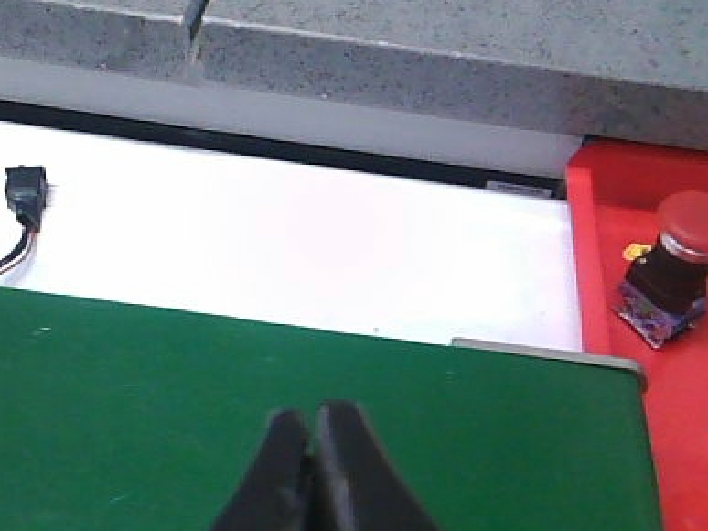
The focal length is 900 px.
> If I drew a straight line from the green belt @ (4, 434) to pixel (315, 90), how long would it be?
252 millimetres
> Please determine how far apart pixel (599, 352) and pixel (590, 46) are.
166 millimetres
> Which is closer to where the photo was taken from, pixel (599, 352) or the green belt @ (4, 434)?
the green belt @ (4, 434)
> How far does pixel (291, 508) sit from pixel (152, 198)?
435 millimetres
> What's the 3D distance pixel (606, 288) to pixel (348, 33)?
191 millimetres
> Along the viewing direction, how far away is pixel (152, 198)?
504 millimetres
